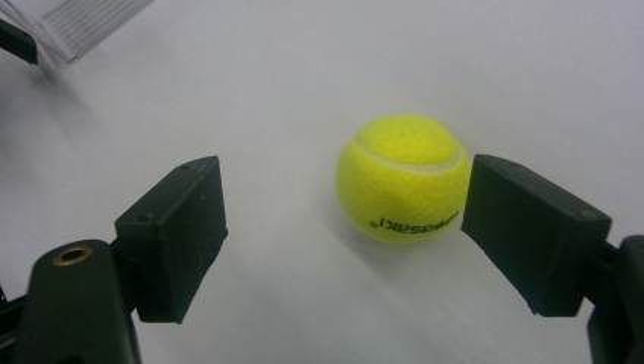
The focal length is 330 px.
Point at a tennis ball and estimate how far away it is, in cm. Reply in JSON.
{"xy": [403, 163], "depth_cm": 14.0}
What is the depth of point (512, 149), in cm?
19.8
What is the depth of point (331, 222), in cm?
20.4
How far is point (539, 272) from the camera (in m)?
0.075
